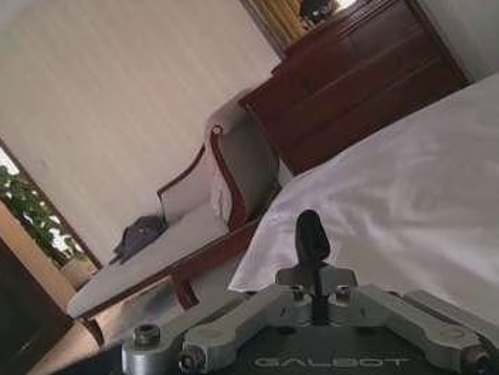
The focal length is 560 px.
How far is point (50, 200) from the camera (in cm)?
448.6
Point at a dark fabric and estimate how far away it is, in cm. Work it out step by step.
Pixel: (145, 230)
Edges: (115, 252), (161, 219)
Size in the image = √((161 - 115)² + (252 - 219)²) = 57 px
Real size ≈ 41.7 cm
Depth = focal length × real size / size in the image = 560 × 41.7 / 57 = 409.7 cm
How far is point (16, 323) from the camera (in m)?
4.66
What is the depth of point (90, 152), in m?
4.23
